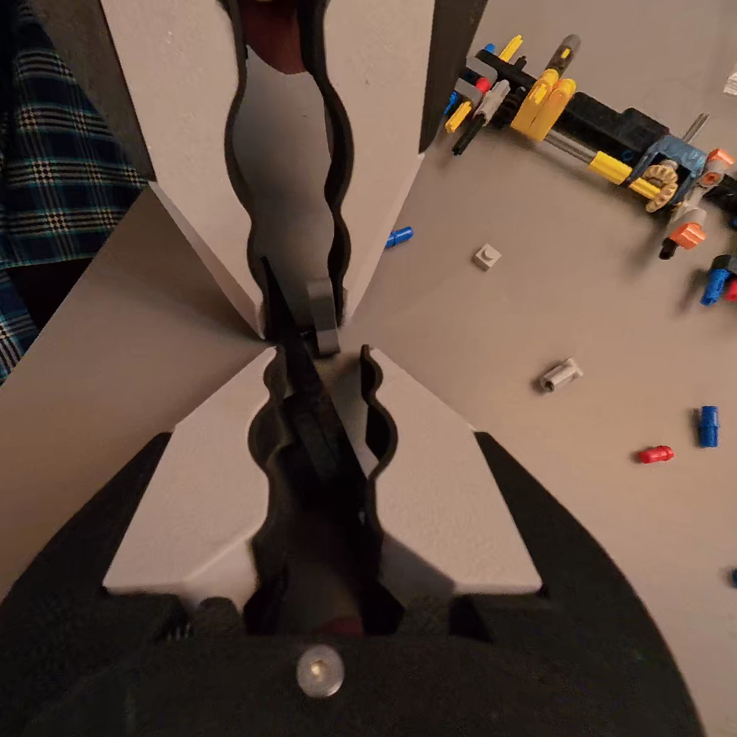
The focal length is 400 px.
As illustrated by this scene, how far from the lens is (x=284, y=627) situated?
0.12 m

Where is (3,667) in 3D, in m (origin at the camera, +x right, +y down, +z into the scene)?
(-0.048, 0.039, 0.045)

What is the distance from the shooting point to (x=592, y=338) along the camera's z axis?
17.8 centimetres

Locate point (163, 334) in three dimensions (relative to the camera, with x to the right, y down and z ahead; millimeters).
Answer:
(-79, -12, 146)

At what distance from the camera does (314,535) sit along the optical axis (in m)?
0.14

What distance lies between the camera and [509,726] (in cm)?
4.5

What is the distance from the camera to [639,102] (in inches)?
8.72

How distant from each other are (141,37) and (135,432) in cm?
11.1

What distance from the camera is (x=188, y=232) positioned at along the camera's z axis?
0.368 feet

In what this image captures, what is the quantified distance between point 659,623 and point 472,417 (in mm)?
94

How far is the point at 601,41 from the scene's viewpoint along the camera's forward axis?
23.0 cm

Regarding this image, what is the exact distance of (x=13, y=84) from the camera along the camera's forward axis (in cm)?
15.4

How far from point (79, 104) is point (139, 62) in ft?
0.41

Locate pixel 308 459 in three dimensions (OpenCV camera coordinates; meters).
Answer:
(-0.023, 0.034, 0.142)

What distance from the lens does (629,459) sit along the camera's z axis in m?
0.17
